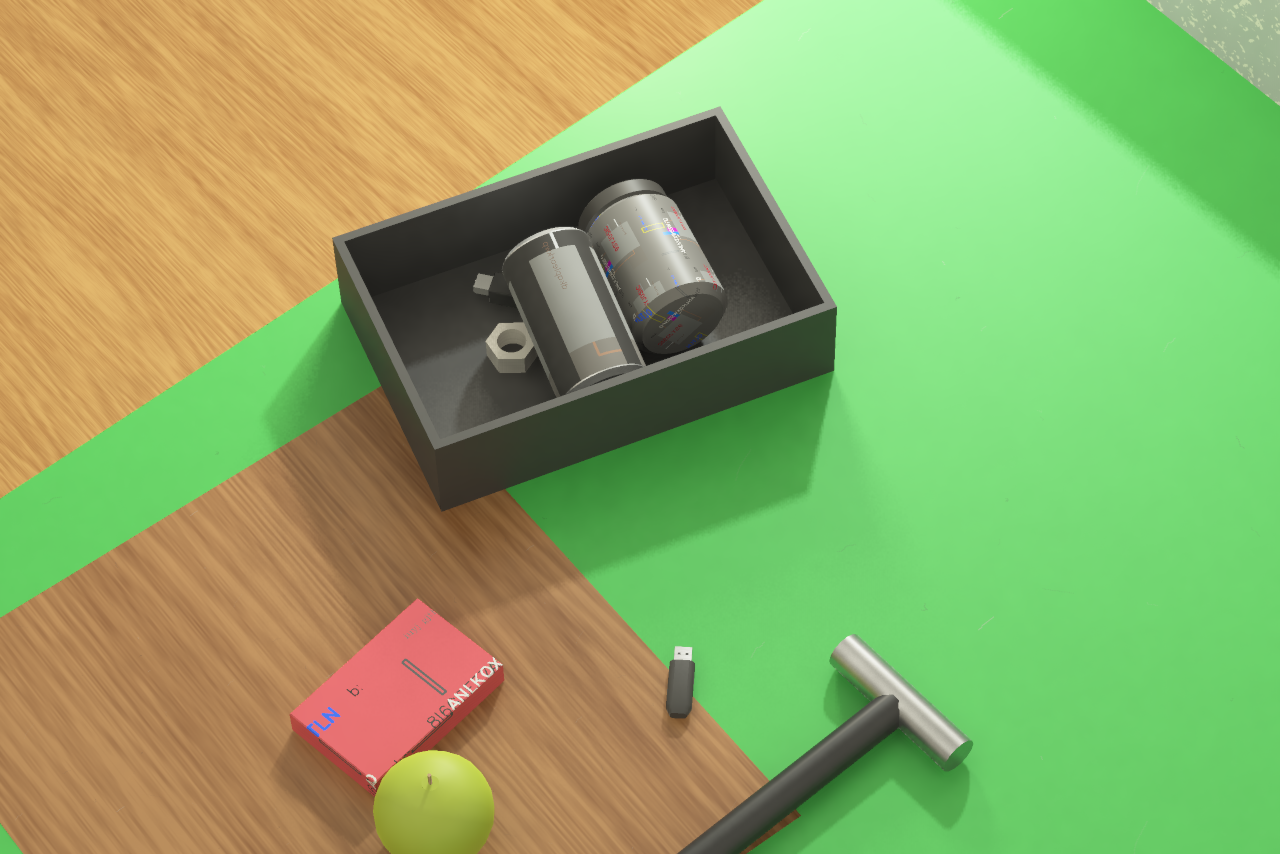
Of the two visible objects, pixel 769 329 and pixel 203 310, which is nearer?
pixel 769 329

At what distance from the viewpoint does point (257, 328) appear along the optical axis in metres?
3.52

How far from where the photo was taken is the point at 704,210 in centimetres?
260.9

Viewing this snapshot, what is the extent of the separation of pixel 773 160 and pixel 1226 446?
0.41 m

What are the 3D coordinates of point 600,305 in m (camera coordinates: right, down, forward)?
(-0.027, -0.085, 2.471)

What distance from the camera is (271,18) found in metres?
3.76

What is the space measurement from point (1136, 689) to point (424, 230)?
601 mm

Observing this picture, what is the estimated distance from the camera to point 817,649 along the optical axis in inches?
94.17

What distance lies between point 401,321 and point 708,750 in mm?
417

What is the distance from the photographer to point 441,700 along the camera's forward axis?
234.8 centimetres

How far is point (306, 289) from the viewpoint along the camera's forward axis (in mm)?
3547

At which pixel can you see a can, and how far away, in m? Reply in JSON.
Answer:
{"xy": [570, 310], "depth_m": 2.465}

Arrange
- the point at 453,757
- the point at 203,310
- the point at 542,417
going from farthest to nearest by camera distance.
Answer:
the point at 203,310 > the point at 542,417 > the point at 453,757

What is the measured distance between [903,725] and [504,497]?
33.3 centimetres

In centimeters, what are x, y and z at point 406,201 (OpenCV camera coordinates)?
(-23.7, -22.9, 361.1)

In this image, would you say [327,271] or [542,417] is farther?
[327,271]

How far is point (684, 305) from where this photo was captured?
8.156 ft

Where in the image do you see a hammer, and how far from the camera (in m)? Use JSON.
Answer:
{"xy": [841, 748], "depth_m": 2.319}

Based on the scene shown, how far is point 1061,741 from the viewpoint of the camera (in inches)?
92.42
